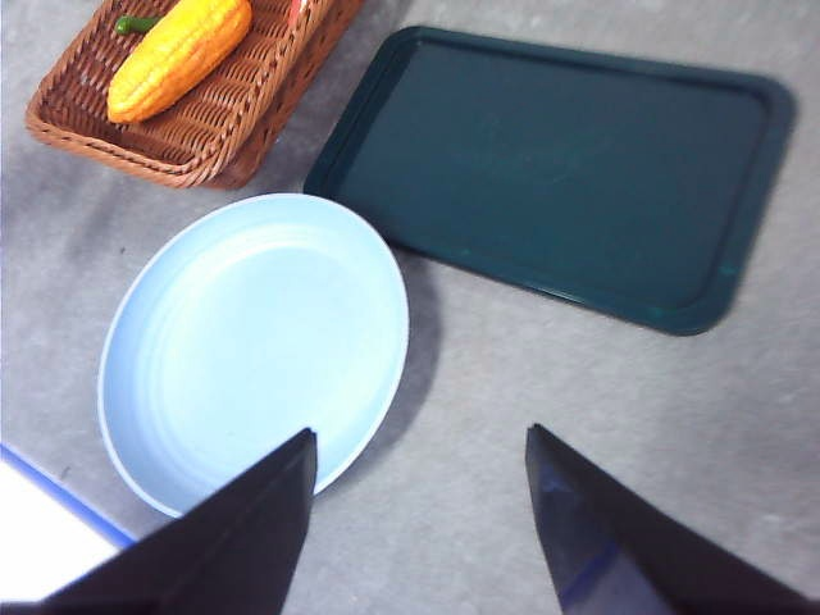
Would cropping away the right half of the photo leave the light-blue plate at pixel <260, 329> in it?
yes
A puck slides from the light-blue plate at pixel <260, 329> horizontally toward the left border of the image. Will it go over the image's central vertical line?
no
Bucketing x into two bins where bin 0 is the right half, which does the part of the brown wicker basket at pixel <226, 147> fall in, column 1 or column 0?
column 1
